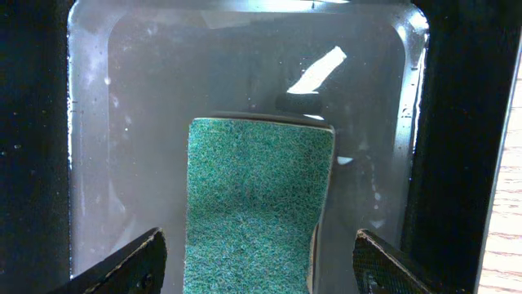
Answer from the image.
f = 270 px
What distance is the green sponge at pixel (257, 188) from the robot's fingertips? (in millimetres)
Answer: 20 millimetres
